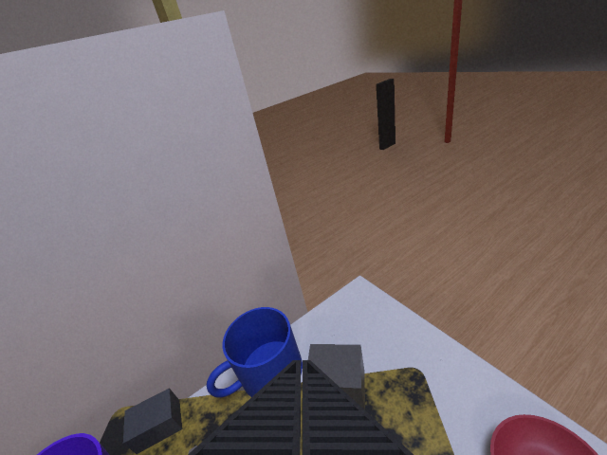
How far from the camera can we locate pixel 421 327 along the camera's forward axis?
1.451 feet

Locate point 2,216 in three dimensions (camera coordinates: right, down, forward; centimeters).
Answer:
(-45.7, -1.7, 46.3)

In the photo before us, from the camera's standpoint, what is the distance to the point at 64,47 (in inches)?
17.07

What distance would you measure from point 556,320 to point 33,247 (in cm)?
148.5

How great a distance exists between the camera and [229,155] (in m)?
0.632

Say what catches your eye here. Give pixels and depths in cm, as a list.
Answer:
- mug (253, 348): 45.6 cm
- block (341, 367): 35.4 cm

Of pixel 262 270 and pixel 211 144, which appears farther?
pixel 262 270

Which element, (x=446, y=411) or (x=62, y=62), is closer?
(x=446, y=411)

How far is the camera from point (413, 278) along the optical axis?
1.365m

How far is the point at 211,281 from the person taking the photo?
0.720 meters

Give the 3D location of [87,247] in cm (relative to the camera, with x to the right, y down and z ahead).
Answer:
(-38.6, 3.6, 54.5)

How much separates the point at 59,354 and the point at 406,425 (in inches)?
24.91

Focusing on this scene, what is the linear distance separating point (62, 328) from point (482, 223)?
1.722 meters

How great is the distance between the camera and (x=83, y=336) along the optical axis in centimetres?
59.8

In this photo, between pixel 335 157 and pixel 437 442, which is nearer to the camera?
pixel 437 442

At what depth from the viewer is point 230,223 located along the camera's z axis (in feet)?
2.276

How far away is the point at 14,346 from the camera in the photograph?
0.536 m

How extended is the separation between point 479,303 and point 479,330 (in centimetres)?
12.7
